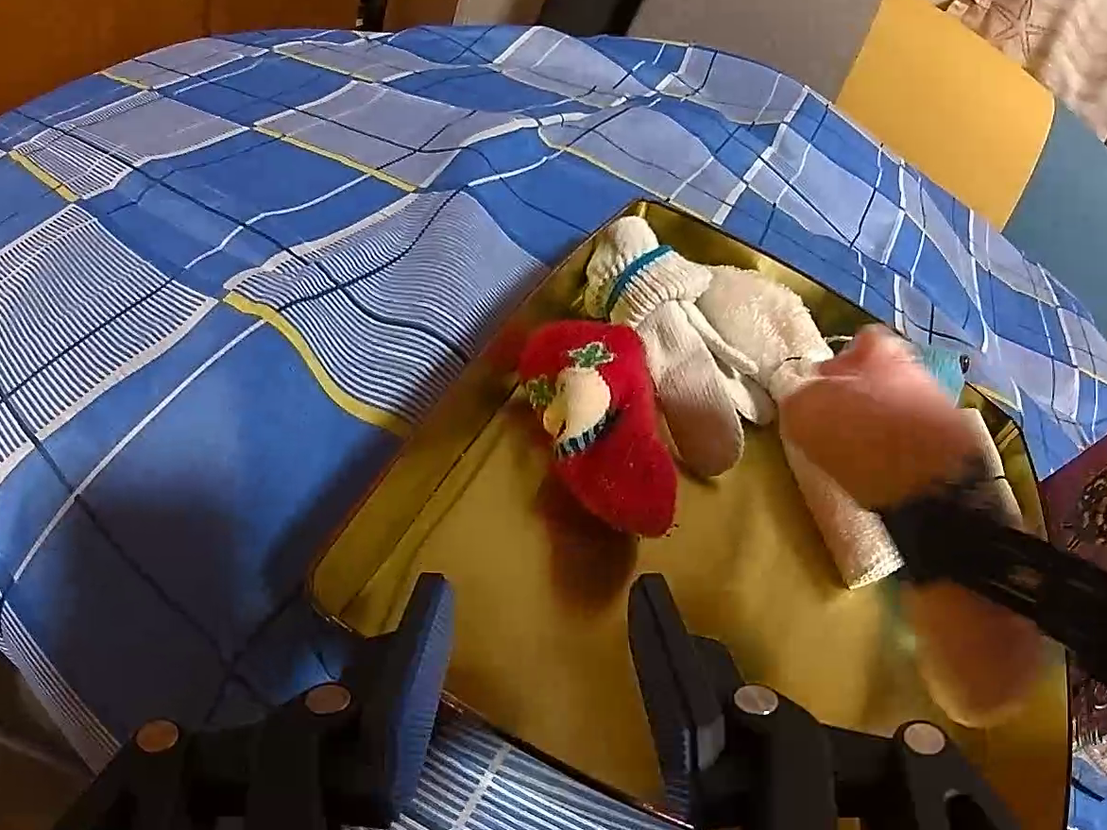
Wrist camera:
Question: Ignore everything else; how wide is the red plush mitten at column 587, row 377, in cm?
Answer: 4

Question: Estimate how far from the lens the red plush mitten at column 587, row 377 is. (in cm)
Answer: 21

